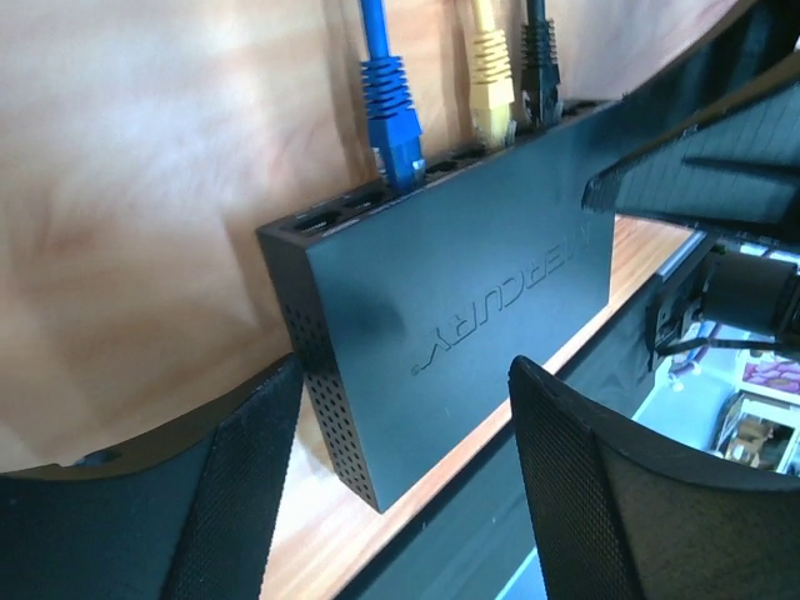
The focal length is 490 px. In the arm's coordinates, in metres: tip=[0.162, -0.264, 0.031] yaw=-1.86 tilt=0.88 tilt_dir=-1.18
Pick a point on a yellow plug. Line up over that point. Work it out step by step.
Yellow plug: at (490, 65)
Spot straight below the gripper: (404, 370)
Offset right in the picture ≈ 0.042 m
Offset up in the picture ≈ 0.089 m
Picture right, in the arm's axes = (cos(yaw), sin(yaw)) = (cos(-1.86), sin(-1.86)) = (-0.285, -0.958)
Picture up, in the arm's axes = (-sin(yaw), cos(yaw)) = (0.958, -0.285)
Move = offset right × picture right + offset up × picture up = 0.042 × (-0.285, -0.958) + 0.089 × (0.958, -0.285) = (0.073, -0.066) m
Goal = tip + move = (0.162, -0.264) + (0.073, -0.066) = (0.235, -0.330) m
Distance to move = √(0.073² + (-0.066)²) = 0.098 m
Already lined up (within 0.02 m)? 0.098 ≥ 0.02, so no
